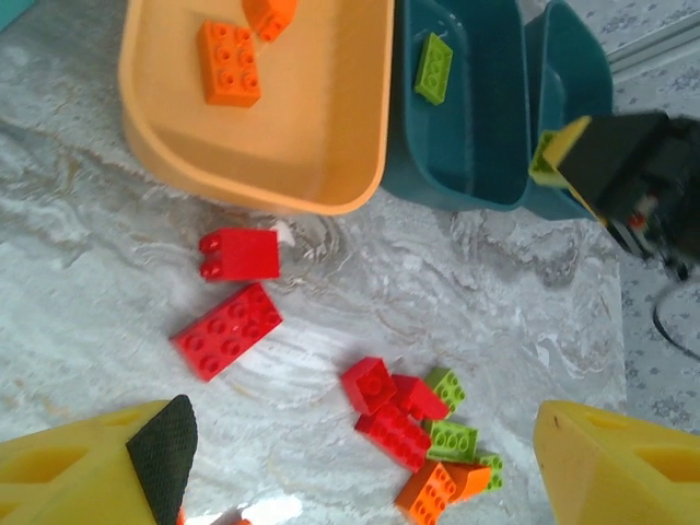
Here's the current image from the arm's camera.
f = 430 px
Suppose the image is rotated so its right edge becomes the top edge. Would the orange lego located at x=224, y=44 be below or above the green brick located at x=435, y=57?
Below.
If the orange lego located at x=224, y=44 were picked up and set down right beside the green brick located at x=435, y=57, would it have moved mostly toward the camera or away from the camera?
Away from the camera.
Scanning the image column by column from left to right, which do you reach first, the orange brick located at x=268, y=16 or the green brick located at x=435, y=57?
The orange brick.
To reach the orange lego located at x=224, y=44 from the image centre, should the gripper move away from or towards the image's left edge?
Towards.
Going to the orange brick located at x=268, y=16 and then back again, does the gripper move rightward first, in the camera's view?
No.
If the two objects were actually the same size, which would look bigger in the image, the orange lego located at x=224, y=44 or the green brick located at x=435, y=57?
The orange lego.
